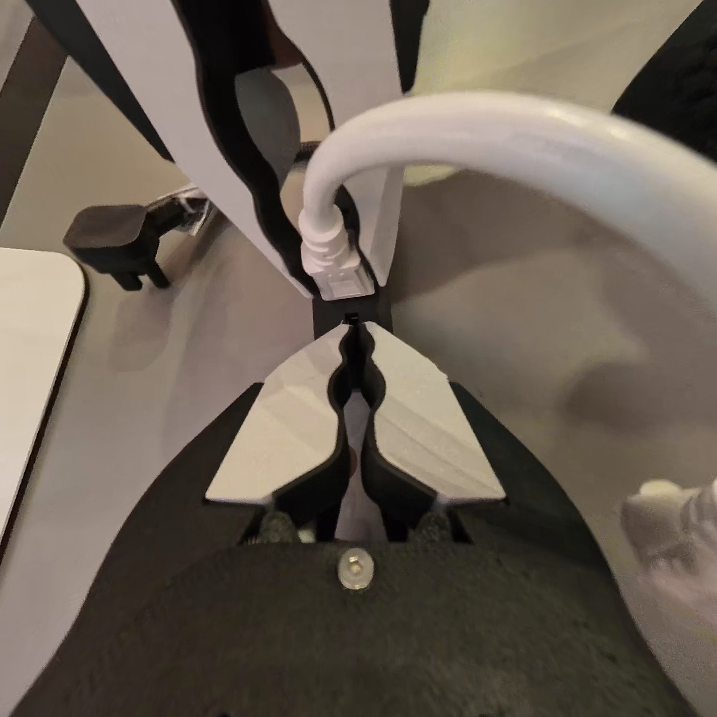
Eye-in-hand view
Pixel x=279, y=97 is at a depth of 0.11 m.
The camera is separated from pixel x=185, y=597 by 0.05 m.
Looking through the camera, pixel x=17, y=414 is about 0.17 m away.
